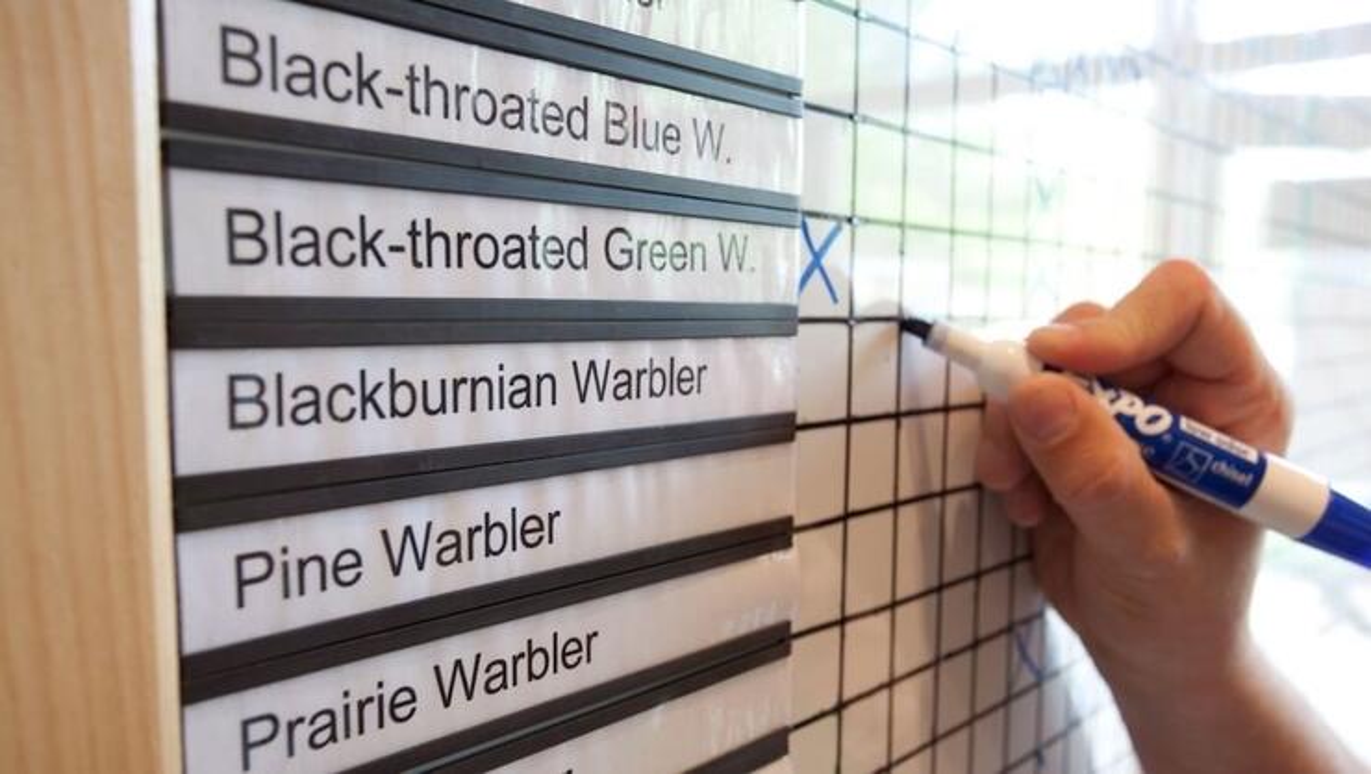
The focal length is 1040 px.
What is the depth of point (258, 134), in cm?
18.8
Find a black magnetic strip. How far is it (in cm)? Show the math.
Pixel: (451, 152)
Edge pixels: (162, 113), (795, 202)
Apparent size = √((795 - 162)² + (202 - 113)²) = 639 px
Physical size ≈ 12.5 cm
Distance = focal length · physical size / apparent size = 1040 · 12.5 / 639 = 20.3 cm
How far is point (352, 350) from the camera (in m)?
0.202
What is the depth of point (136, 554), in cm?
18.1
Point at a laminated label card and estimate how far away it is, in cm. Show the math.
Pixel: (456, 247)
Edge pixels: (173, 230), (790, 263)
Apparent size = √((790 - 173)² + (263 - 230)²) = 618 px
Physical size ≈ 12.5 cm
Distance = focal length · physical size / apparent size = 1040 · 12.5 / 618 = 21.0 cm
